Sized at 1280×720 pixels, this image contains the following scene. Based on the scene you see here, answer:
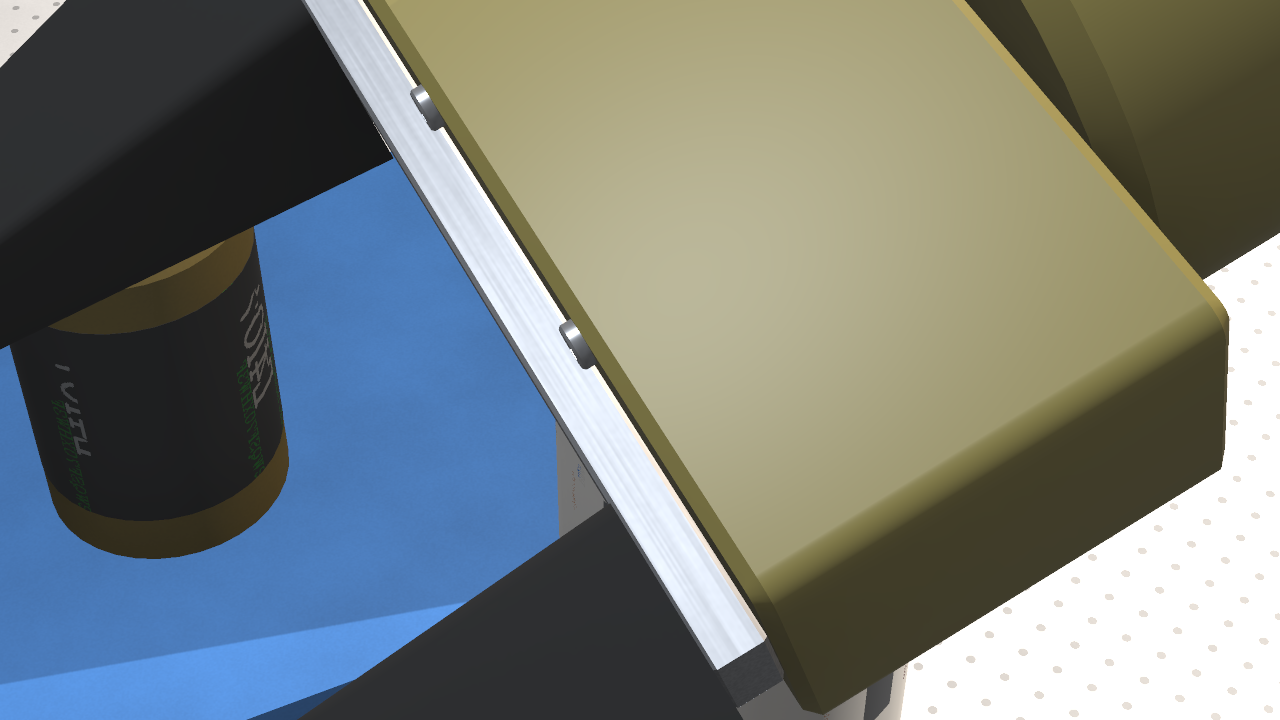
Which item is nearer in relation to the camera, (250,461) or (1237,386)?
(250,461)

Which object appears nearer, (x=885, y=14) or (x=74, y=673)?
(x=885, y=14)

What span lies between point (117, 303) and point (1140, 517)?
342mm

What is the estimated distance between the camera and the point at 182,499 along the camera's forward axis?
56.1cm

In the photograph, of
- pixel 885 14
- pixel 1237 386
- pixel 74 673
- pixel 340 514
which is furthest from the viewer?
pixel 1237 386

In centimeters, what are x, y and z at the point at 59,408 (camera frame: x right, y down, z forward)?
(-14.3, 1.2, 54.1)

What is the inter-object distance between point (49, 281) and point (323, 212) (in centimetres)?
43.4

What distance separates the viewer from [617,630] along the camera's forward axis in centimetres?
19.3

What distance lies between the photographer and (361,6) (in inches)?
9.63

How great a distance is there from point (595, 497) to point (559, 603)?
219 millimetres

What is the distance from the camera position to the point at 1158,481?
21.2 centimetres

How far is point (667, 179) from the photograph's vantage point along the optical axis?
0.211 meters

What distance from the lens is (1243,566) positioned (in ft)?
1.917

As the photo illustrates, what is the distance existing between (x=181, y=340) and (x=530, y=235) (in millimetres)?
329

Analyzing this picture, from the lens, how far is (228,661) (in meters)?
0.550

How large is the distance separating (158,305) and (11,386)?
4.89 inches

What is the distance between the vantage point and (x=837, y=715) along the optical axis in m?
0.448

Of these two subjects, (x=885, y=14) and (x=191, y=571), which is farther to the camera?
(x=191, y=571)

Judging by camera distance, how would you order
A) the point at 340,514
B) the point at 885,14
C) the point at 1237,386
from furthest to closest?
the point at 1237,386, the point at 340,514, the point at 885,14

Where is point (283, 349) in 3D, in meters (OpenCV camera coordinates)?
(-0.103, -0.003, 0.631)

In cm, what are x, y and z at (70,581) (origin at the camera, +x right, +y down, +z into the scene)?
(-14.8, 5.7, 56.9)

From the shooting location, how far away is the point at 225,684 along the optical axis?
0.545m

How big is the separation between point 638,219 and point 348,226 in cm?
47.0
